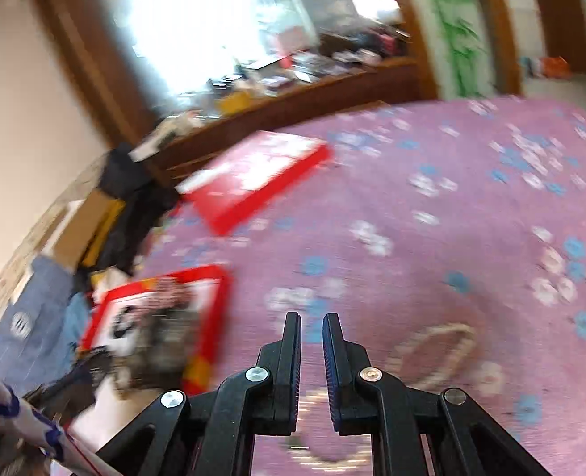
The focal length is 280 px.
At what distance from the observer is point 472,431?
48 millimetres

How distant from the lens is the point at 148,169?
4.001 feet

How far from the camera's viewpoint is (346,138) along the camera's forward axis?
19.26 inches

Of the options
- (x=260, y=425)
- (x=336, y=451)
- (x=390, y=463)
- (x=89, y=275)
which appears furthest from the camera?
(x=89, y=275)

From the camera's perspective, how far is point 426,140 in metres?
0.384

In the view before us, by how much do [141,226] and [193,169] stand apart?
33.6 centimetres

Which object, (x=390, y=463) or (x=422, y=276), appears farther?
(x=422, y=276)

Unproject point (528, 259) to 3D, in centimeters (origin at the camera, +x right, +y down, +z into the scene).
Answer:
(21.0, 1.7, 17.8)

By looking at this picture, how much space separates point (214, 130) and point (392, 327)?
2.812 ft

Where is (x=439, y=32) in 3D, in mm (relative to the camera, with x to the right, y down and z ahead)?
(408, -604, 541)

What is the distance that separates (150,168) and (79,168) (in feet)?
1.894

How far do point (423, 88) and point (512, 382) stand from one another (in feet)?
2.312

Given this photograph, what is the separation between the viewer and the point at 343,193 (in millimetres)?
365

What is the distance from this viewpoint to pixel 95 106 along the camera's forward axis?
3.506ft

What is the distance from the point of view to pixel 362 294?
0.780 ft

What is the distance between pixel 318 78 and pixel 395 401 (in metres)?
0.770

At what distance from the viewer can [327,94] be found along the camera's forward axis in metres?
0.662

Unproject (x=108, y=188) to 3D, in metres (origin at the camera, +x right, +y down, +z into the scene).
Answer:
(-0.972, -0.267, 1.187)

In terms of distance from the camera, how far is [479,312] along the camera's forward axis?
17.4 cm

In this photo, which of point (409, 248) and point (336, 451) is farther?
point (409, 248)

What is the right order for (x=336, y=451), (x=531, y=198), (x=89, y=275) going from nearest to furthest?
(x=336, y=451) → (x=531, y=198) → (x=89, y=275)

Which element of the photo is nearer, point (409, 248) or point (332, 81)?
point (409, 248)

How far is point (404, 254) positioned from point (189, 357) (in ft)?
0.728
